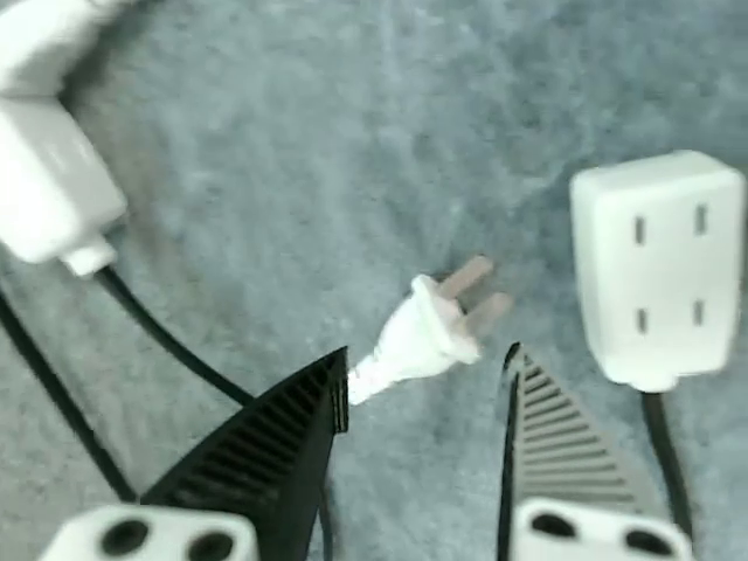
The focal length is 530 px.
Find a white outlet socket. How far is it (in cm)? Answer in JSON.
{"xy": [656, 267], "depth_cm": 11.0}
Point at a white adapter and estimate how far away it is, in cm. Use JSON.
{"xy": [47, 186], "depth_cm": 11.6}
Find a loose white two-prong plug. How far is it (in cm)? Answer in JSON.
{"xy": [442, 327], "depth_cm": 12.7}
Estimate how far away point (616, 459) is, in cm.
8.8
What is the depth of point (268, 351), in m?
0.154
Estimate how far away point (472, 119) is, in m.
0.122
